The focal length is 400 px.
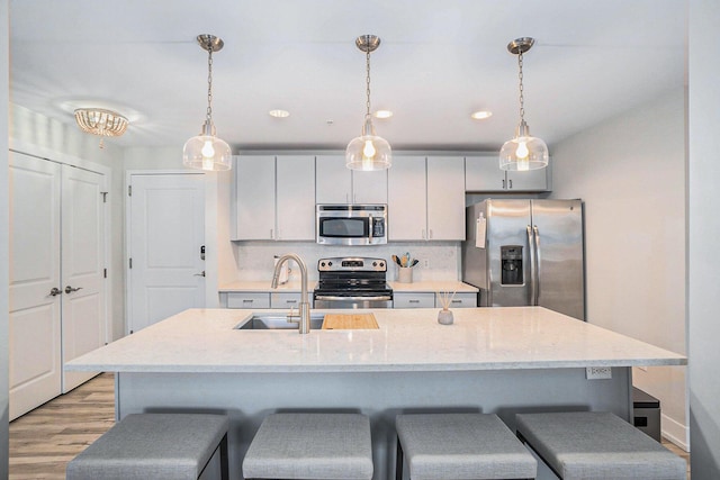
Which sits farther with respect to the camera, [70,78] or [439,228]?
[439,228]

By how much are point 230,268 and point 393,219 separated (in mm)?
1688

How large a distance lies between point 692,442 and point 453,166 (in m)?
3.00

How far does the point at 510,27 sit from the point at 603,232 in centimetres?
210

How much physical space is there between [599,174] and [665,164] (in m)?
0.67

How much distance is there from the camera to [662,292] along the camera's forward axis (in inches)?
105

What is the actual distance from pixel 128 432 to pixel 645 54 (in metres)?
2.94

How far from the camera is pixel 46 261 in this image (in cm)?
316

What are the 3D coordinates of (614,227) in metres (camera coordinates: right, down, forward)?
(1.98, -0.10, 3.12)

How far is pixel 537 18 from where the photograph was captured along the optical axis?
70.3 inches

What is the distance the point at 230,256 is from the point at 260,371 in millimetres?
2800

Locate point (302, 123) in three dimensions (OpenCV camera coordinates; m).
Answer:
(-0.47, -0.95, 3.27)

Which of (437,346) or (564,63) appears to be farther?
(564,63)

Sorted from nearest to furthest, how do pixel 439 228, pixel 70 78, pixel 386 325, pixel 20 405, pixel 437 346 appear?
pixel 437 346, pixel 386 325, pixel 70 78, pixel 20 405, pixel 439 228

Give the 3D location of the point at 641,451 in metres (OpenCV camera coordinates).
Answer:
(0.90, 0.67, 1.28)

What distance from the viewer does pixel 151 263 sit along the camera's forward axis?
411 cm

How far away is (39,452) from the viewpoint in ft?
8.12

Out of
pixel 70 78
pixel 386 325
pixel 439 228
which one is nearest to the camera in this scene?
pixel 386 325

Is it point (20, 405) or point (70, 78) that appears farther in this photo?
point (20, 405)

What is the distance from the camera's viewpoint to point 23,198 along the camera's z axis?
9.66 feet

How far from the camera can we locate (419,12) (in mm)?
1733

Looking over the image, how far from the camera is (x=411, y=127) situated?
340 centimetres

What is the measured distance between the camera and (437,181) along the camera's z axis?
13.1ft
